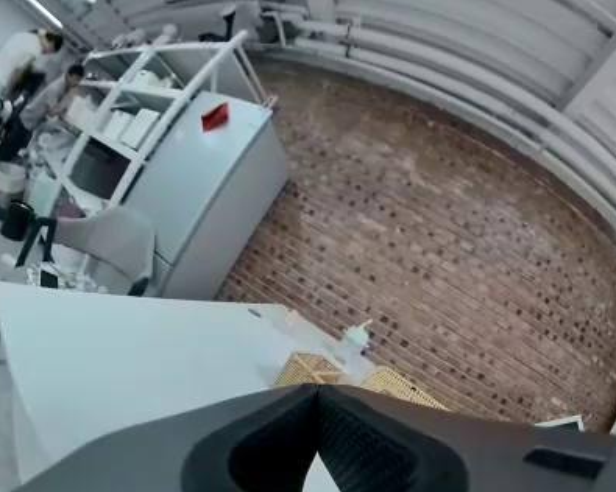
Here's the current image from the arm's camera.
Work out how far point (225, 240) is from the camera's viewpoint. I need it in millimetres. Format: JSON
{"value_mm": 1279}
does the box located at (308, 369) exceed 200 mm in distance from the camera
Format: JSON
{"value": true}
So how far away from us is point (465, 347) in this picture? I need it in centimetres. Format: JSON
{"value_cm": 116.9}
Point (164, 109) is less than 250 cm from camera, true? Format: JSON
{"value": true}
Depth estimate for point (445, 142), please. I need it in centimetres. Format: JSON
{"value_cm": 149.1}
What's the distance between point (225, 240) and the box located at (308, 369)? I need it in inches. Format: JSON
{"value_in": 40.8}
